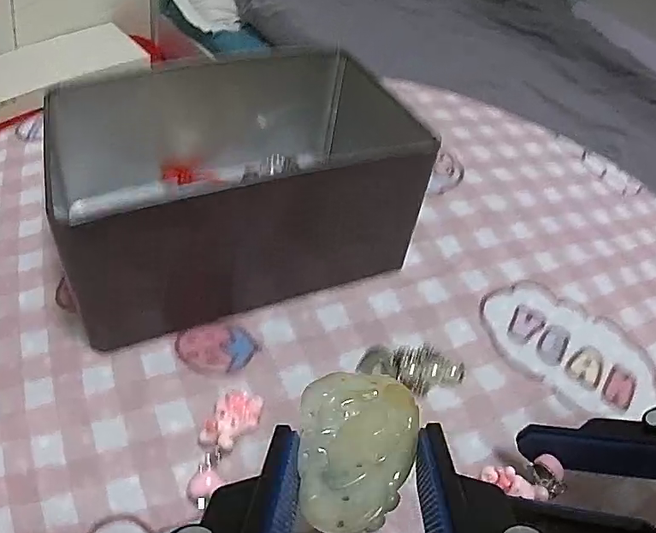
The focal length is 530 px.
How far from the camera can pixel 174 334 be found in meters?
0.197

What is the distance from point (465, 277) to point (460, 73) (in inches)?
29.96

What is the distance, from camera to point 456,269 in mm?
242

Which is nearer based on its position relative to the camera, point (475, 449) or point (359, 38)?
point (475, 449)

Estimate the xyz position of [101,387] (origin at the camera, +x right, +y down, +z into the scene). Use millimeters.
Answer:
(-83, 43, 176)

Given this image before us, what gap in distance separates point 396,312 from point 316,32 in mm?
858

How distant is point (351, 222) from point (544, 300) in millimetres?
105

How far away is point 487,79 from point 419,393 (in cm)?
83.8

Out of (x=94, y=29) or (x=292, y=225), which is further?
(x=94, y=29)

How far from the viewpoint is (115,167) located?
23.7 centimetres

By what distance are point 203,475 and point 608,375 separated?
174mm

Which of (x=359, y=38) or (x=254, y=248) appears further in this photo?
(x=359, y=38)

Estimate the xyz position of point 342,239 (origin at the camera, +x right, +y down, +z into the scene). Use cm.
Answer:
(0.6, -1.1, 20.4)

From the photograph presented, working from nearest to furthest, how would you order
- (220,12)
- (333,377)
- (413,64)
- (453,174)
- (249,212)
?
(333,377)
(249,212)
(453,174)
(413,64)
(220,12)

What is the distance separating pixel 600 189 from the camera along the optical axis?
1.043 ft

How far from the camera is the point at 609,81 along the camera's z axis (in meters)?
0.996

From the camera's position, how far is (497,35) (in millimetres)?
1058

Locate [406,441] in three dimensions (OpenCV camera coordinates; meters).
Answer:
(0.018, 0.041, 0.119)

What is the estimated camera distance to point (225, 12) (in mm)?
1087

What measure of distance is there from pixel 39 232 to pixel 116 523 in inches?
5.75

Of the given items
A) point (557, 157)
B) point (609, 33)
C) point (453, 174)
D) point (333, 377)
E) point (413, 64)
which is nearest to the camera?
point (333, 377)

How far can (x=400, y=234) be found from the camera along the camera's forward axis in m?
0.220

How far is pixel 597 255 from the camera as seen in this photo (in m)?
0.268
